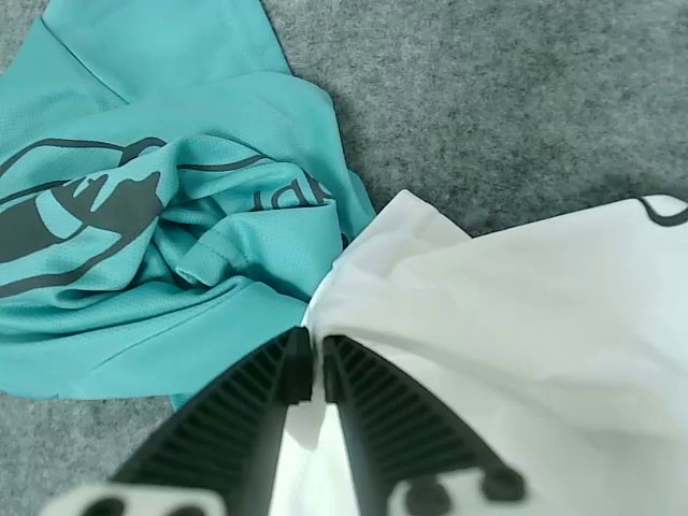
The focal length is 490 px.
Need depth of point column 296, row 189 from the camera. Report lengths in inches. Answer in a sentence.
The camera is separated from point column 296, row 189 by 7.5 in.
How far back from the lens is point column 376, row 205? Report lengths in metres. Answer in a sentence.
The range from the camera to point column 376, row 205 is 0.197 m.
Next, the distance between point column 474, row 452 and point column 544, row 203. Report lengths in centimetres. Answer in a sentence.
Measured in 3D, the distance from point column 474, row 452 to point column 544, row 203 is 12.9 cm.
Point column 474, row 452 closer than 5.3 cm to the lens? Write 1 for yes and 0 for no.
0
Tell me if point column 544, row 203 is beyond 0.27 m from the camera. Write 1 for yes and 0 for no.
0
